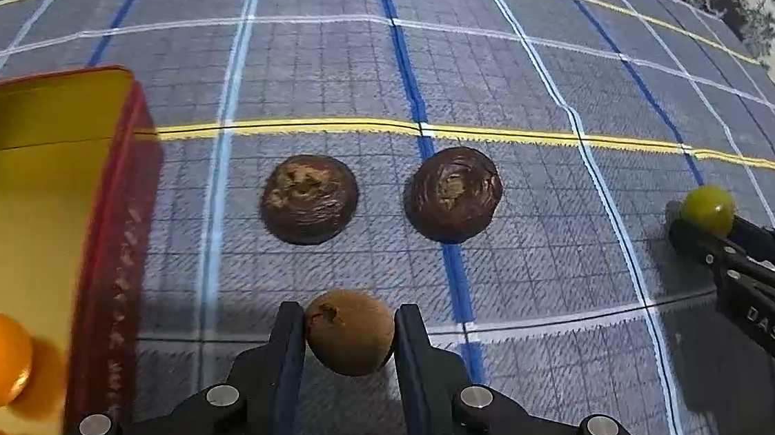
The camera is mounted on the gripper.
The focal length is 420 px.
Interpolating halfway from the green fruit seen at (711, 209) toward the small round brown fruit seen at (350, 327), is the new point to the left or right of where you started?
Left.
If the small round brown fruit seen at (350, 327) should be pushed away from the green fruit seen at (711, 209), do the fingers go on its right or left side in the camera image?
Right.
Suppose you skip the small round brown fruit seen at (350, 327) except when it is nearer the camera than the green fruit seen at (711, 209). Do you skip the small round brown fruit seen at (350, 327)?
No.
After applying np.flipud to the image, which would appear higher, the green fruit seen at (711, 209) or the small round brown fruit seen at (350, 327)?
The small round brown fruit.
With a dark bar growing down from the image's top, would the green fruit seen at (711, 209) stay uncovered longer than the small round brown fruit seen at (350, 327)?
No.
